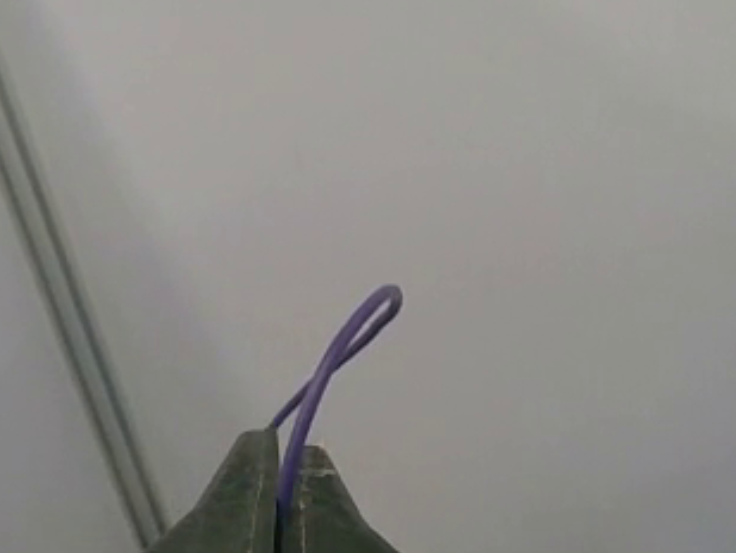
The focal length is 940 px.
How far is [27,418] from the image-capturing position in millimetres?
766

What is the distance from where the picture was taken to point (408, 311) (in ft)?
2.102

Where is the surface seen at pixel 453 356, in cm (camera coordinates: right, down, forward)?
(5.7, 5.5, 63.9)

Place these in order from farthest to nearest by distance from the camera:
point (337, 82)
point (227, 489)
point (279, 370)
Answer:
point (279, 370)
point (337, 82)
point (227, 489)

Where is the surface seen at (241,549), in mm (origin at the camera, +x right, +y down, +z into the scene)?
(-13, 29, 96)

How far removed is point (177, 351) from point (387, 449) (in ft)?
0.660

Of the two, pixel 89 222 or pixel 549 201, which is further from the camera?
pixel 89 222

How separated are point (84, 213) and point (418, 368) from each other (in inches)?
12.14

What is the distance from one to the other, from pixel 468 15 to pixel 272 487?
459 millimetres

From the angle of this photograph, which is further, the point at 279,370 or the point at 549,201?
the point at 279,370

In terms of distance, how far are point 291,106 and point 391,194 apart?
0.087 m

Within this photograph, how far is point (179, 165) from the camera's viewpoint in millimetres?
687

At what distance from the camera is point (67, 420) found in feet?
2.635

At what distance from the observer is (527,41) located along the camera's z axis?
20.84 inches

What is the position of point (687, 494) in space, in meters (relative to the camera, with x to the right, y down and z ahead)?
(0.201, 0.138, 0.594)

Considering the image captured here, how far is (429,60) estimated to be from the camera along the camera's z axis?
56.0 cm

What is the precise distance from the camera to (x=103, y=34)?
2.193ft

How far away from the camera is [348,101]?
1.956 feet

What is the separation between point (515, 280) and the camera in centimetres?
59.1

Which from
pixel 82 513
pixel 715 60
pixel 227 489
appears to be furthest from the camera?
pixel 82 513

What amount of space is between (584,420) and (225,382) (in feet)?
0.984

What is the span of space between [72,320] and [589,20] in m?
0.494

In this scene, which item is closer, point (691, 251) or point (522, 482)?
point (691, 251)
